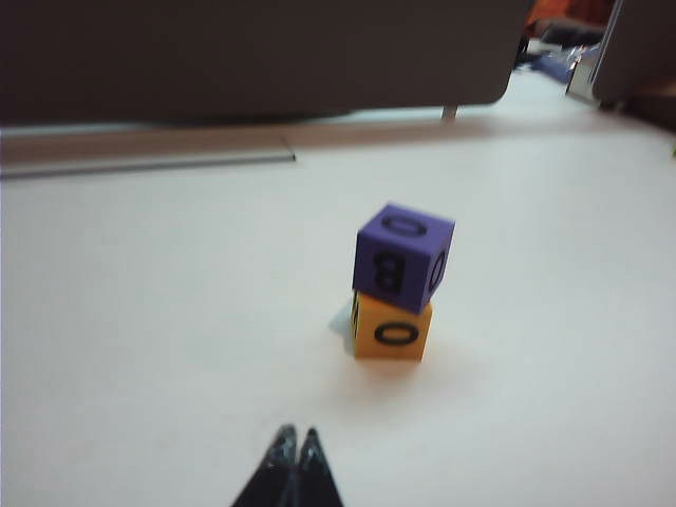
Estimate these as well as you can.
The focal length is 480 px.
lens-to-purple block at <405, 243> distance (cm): 30.3
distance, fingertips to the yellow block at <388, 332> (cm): 24.5
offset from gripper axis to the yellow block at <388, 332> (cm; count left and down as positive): (-3.6, 13.1)
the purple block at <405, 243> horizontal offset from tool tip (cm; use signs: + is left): -4.4
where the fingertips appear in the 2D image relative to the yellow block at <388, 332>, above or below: below
